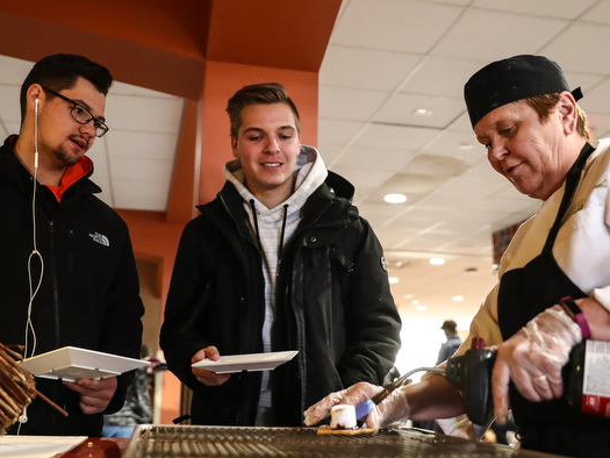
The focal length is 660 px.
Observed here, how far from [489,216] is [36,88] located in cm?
678

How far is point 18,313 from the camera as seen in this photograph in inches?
65.9

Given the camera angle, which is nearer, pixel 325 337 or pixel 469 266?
pixel 325 337

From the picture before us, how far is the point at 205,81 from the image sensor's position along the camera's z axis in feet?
10.5

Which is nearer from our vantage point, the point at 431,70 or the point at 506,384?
the point at 506,384

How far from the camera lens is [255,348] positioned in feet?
5.75

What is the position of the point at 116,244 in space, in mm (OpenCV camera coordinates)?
(-557, 46, 1951)

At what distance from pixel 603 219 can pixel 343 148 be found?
4709 millimetres

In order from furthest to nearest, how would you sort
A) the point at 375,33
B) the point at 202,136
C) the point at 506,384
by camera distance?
1. the point at 375,33
2. the point at 202,136
3. the point at 506,384

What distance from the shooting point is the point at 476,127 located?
151cm

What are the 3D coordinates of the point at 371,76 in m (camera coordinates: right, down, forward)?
(0.44, -1.01, 4.39)

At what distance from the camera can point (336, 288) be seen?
185 centimetres

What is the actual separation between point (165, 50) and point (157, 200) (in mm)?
4221

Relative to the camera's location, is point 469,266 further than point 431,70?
Yes

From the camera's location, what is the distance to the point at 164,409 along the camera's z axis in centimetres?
798

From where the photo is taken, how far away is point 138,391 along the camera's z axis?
5551 millimetres

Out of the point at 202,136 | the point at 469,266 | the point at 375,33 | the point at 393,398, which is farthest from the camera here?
the point at 469,266

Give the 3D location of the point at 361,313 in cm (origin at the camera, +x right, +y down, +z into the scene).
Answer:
(16, 23, 183)

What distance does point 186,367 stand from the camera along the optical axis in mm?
1709

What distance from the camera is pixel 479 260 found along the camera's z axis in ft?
34.7

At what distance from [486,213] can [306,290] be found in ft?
21.1

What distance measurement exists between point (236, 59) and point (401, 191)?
405cm

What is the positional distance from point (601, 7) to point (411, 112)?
1.61 metres
